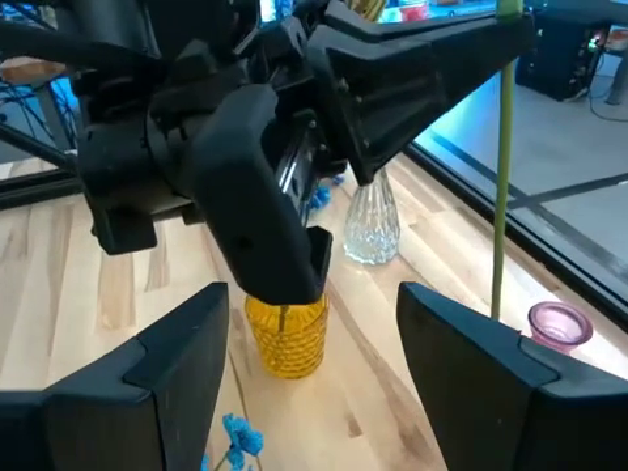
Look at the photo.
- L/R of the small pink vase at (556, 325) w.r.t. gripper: right
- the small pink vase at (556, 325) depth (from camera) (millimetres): 283
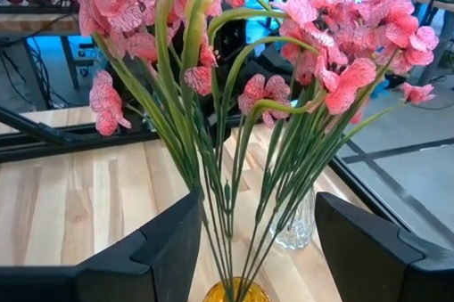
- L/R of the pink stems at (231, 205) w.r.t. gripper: left
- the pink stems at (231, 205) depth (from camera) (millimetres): 220
